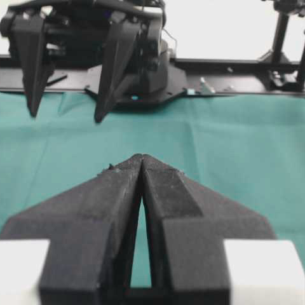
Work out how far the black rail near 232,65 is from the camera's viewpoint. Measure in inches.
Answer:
Looks like 30.8 in.
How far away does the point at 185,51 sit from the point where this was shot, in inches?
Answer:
Somewhere near 33.6 in.
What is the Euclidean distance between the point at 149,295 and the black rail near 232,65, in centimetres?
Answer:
approx 76.0 cm
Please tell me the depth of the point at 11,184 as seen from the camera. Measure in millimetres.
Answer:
The point at 11,184 sits about 485 mm away.
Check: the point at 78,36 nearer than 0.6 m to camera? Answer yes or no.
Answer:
yes
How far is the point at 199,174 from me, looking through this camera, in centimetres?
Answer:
I'd say 52.0 cm.
